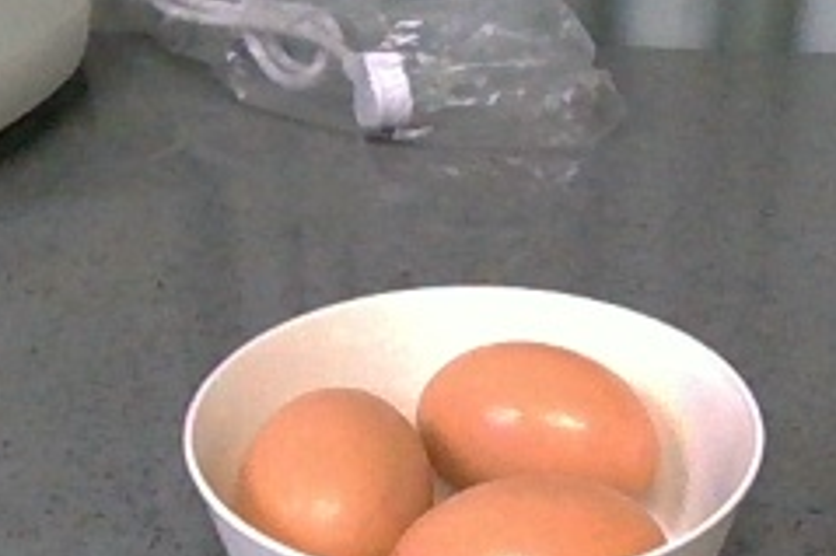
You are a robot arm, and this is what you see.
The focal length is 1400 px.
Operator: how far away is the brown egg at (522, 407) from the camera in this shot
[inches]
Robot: I'd estimate 12.3 inches.
